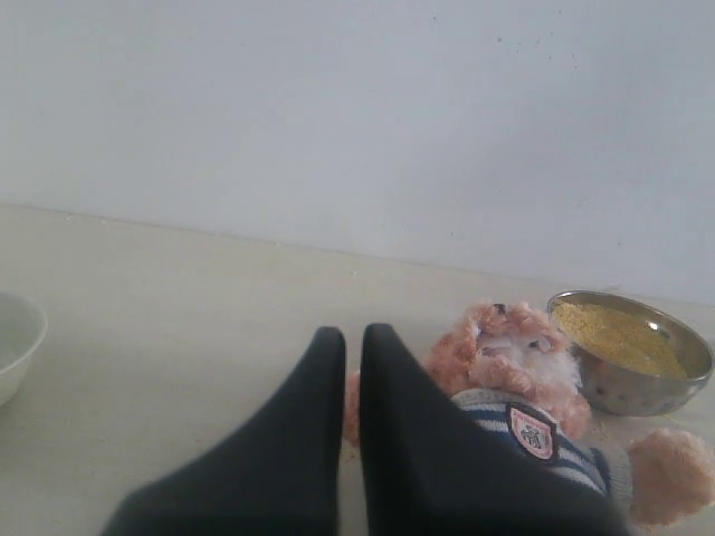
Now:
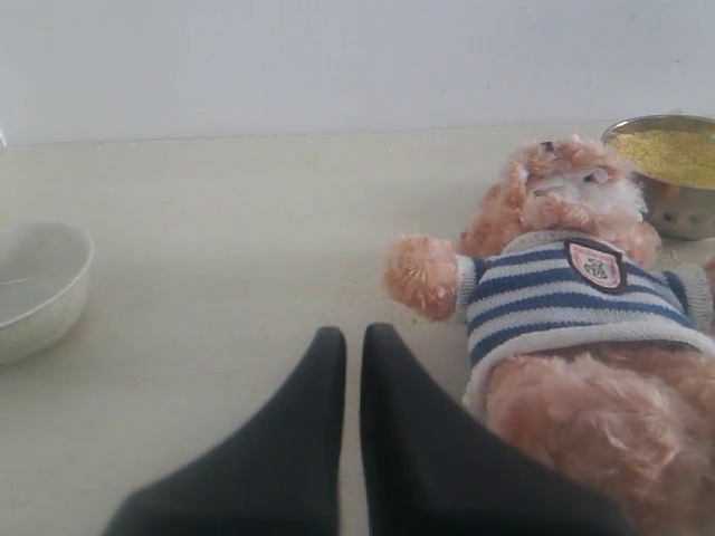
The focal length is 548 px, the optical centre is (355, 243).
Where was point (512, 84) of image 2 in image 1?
[473, 235]
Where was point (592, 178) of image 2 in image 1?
[536, 345]
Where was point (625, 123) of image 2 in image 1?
[569, 294]
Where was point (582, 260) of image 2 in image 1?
[520, 426]
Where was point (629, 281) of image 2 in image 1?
[560, 455]
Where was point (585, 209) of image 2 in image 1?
[528, 377]
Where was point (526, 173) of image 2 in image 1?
[478, 330]
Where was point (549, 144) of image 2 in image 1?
[501, 307]
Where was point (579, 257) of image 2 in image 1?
[517, 422]
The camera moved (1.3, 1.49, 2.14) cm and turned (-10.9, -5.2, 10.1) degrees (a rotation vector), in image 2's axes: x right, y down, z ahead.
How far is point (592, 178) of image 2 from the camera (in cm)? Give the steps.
Same point in image 1: (536, 345)
Lens distortion: small
With the camera's turn undone = (536, 345) rotated by (10.9, 5.2, -10.1) degrees = (597, 203)
Disparity in y = 203 − 178 = 25 px
Pixels from centre = 203 − 243 = -40 px
Depth = (focal length × move down − pixels from centre × move ahead) ÷ disparity = (548 × 1.49 − (-40) × 2.14) ÷ 25 = (816.52 − (-85.6)) ÷ 25 = 902.12 ÷ 25 = 36.1 cm
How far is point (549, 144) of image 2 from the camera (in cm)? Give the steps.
Same point in image 1: (501, 307)
Lens distortion: small
With the camera's turn undone = (501, 307) rotated by (10.9, 5.2, -10.1) degrees = (556, 171)
Disparity in y = 171 − 144 = 27 px
Pixels from centre = 171 − 243 = -72 px
Depth = (focal length × move down − pixels from centre × move ahead) ÷ disparity = (548 × 1.49 − (-72) × 2.14) ÷ 27 = (816.52 − (-154.08)) ÷ 27 = 970.6 ÷ 27 = 35.9 cm
